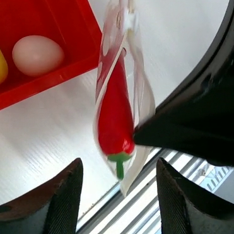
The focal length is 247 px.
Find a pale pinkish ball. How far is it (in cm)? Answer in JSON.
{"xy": [38, 54], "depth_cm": 27.6}
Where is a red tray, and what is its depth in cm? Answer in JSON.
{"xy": [0, 102], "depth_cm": 23.6}
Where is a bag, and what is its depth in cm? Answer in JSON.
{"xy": [129, 108], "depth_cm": 20.3}
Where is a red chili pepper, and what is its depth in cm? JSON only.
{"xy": [115, 117], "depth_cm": 19.5}
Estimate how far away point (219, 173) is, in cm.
46.5
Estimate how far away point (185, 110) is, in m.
0.165
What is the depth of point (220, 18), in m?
0.439
